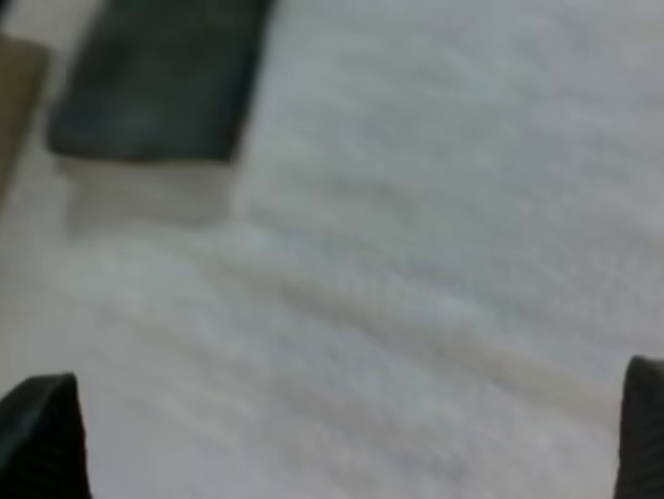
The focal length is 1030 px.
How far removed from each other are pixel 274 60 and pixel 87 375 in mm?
208

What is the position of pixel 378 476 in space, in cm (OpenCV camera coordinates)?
(2.1, 10.0, 46.5)

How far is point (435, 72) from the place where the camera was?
1.692 ft

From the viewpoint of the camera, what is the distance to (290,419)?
0.501 meters

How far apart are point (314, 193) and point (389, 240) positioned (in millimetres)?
57

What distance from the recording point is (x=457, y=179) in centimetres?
48.9

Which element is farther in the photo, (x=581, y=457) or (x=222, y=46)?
(x=222, y=46)

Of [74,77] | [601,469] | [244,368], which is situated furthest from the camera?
[74,77]

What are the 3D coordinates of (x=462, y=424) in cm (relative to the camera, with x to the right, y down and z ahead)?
(5.6, 7.5, 45.0)

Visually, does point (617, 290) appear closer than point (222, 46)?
Yes

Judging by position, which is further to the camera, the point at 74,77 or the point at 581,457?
the point at 74,77

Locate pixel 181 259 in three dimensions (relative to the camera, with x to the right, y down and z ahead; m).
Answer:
(-0.084, 0.006, 0.576)

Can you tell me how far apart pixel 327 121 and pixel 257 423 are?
16.1 cm

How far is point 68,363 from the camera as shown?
599 mm

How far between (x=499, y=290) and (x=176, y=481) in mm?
195

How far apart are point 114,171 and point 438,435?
283mm

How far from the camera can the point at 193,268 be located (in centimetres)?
56.8

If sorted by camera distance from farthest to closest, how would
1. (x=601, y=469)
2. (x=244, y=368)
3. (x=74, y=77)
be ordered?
(x=74, y=77) → (x=244, y=368) → (x=601, y=469)

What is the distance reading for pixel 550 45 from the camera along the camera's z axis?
1.582 ft

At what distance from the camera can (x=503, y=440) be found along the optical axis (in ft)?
1.436

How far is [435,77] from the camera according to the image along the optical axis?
51.5 cm

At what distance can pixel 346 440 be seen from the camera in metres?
0.480

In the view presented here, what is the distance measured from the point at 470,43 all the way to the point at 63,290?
28.6cm
